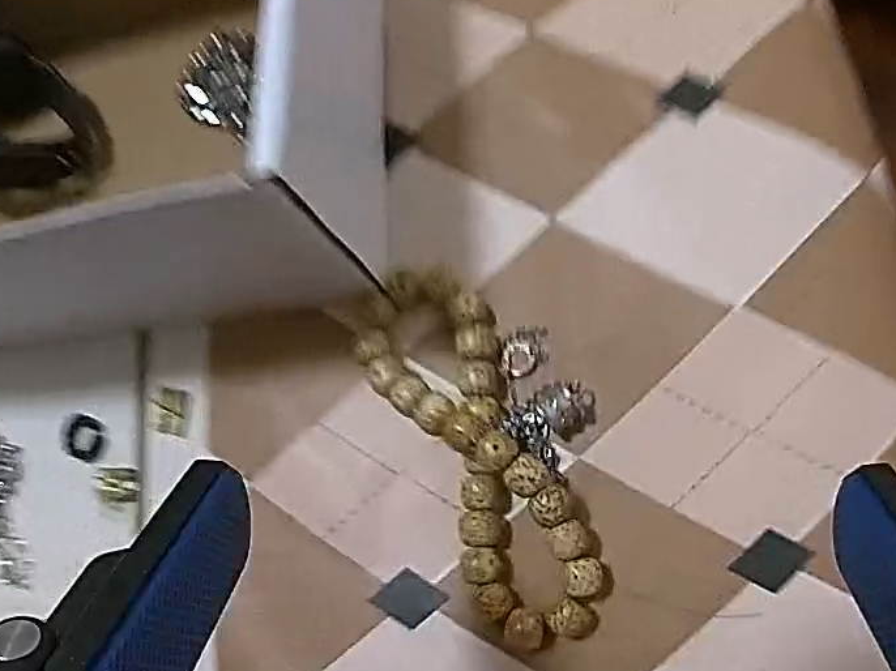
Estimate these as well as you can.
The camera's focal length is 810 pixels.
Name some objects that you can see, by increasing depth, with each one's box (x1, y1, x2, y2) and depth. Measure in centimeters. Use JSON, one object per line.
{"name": "wooden bead bracelet", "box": [353, 270, 610, 653], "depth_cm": 17.2}
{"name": "silver metal jewelry", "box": [503, 381, 597, 467], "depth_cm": 18.3}
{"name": "silver metal jewelry", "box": [499, 326, 549, 381], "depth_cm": 19.4}
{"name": "small gold square", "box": [152, 386, 191, 439], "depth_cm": 20.2}
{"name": "black ring", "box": [63, 413, 107, 463], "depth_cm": 20.2}
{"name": "silver metal jewelry", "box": [178, 29, 256, 138], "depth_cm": 23.2}

